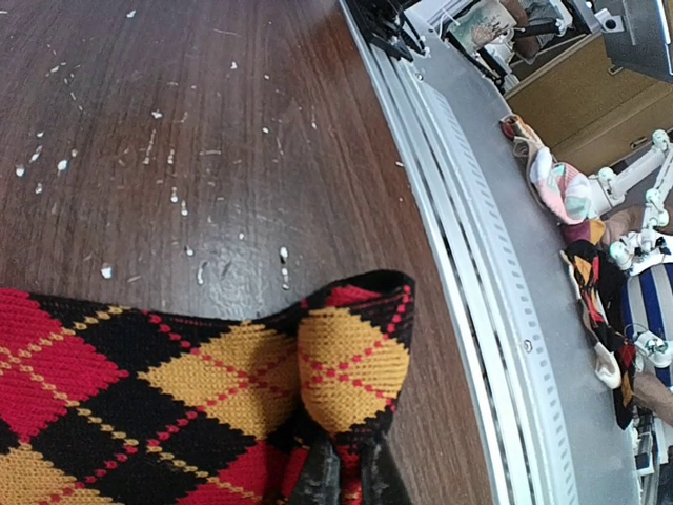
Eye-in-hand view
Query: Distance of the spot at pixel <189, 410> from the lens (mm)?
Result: 82 mm
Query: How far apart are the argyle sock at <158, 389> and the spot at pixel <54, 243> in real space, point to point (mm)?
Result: 52 mm
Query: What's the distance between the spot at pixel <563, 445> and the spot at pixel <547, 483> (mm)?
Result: 47 mm
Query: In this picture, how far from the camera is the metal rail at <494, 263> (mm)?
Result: 253 mm
